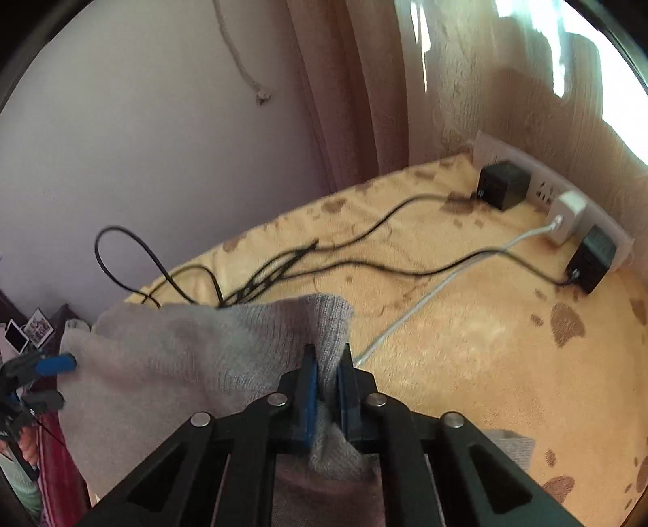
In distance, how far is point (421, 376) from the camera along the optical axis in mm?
146

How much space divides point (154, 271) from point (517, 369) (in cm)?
120.1

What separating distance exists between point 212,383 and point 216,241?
927 mm

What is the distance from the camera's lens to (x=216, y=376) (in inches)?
5.24

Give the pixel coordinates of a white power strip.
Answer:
[543,191]

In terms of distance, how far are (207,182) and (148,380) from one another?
2.606 feet

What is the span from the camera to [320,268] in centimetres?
21.9

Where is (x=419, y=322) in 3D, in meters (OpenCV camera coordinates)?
(0.066, 0.026, 0.169)

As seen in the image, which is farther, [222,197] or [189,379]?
[222,197]

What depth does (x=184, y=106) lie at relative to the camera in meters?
0.534

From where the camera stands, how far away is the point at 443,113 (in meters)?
0.277

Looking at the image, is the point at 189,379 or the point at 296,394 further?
the point at 189,379

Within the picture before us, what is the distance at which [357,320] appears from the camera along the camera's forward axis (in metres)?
0.181

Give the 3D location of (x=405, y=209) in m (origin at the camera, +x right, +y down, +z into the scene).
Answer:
(0.082, -0.081, 0.246)

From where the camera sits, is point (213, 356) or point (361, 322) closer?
point (213, 356)

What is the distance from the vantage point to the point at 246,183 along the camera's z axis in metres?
0.817

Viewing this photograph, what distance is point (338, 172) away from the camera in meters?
0.721

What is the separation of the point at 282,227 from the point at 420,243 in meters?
0.146
